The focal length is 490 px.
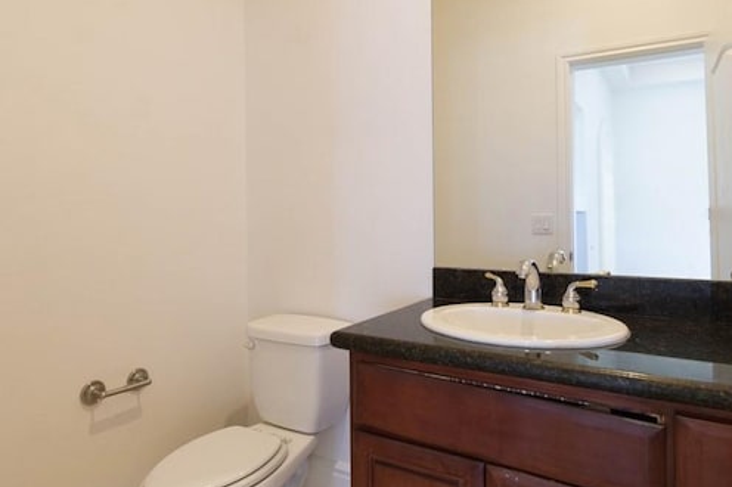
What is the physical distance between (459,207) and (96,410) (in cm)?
135

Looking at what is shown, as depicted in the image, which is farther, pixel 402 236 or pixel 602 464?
pixel 402 236

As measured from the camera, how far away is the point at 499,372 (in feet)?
3.21

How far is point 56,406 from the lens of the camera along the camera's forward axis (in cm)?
157

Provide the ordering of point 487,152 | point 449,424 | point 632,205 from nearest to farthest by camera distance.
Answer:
point 449,424 < point 632,205 < point 487,152

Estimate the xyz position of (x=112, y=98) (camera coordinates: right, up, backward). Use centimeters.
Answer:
(-83, 48, -165)

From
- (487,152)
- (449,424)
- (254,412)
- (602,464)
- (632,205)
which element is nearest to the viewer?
(602,464)

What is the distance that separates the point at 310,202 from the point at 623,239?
3.70ft

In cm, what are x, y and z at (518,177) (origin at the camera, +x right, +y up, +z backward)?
(50, 21, -154)

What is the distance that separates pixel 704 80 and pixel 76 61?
6.02 feet

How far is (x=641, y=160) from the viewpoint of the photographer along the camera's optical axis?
1.31 m

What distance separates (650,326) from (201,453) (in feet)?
4.35

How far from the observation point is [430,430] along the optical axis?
1.10 m

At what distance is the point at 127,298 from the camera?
1.73m

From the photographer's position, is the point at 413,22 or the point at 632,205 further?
the point at 413,22

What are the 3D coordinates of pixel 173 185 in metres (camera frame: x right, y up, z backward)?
(-0.71, 0.22, -1.85)

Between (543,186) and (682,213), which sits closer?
(682,213)

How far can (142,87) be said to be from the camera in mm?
1728

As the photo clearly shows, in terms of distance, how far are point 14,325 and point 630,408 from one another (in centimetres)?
158

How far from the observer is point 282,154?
200 cm

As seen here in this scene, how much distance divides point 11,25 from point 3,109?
239 millimetres

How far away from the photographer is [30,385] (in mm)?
1506

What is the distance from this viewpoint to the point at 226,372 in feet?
6.86
